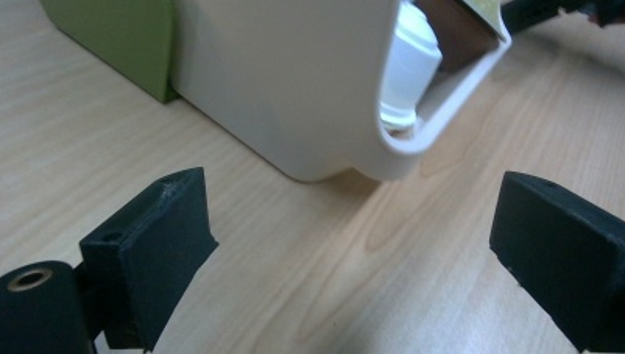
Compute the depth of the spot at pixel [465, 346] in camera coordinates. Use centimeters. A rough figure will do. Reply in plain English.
It's about 13 centimetres away.
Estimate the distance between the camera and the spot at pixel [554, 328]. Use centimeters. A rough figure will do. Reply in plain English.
14 centimetres from the camera.
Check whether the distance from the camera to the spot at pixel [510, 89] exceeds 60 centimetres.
No.
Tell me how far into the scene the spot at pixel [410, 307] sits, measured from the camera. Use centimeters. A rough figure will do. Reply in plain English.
Around 14 centimetres.
